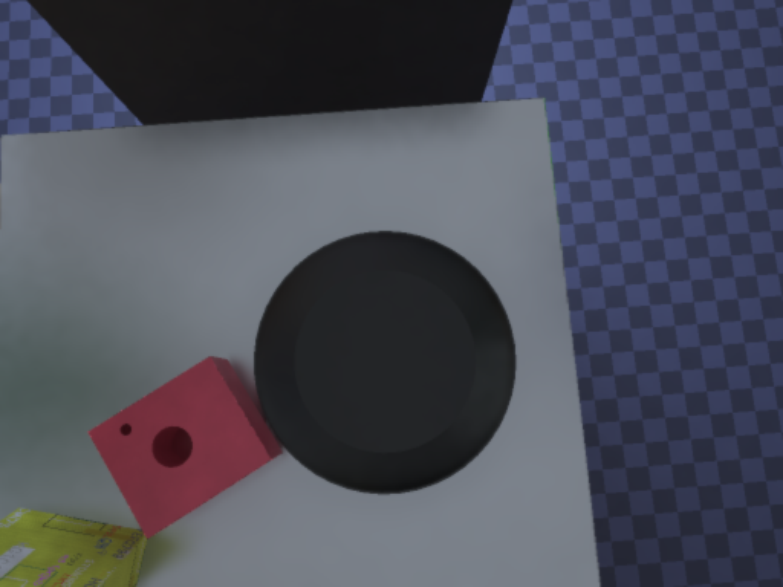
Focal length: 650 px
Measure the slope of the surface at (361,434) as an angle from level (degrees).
0°
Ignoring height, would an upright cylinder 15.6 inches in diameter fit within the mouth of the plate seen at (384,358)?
no
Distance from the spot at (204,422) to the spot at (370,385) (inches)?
6.2 inches
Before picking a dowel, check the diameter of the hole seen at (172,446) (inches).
1.4 inches
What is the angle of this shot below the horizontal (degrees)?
81°
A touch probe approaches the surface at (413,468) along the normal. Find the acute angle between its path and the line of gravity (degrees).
30°
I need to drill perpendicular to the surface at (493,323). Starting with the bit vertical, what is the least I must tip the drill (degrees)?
32°
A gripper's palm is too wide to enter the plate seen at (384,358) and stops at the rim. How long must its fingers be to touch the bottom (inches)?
0.8 inches
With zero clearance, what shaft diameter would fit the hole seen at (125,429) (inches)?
0.4 inches
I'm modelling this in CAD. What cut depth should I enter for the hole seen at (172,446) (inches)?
2.1 inches
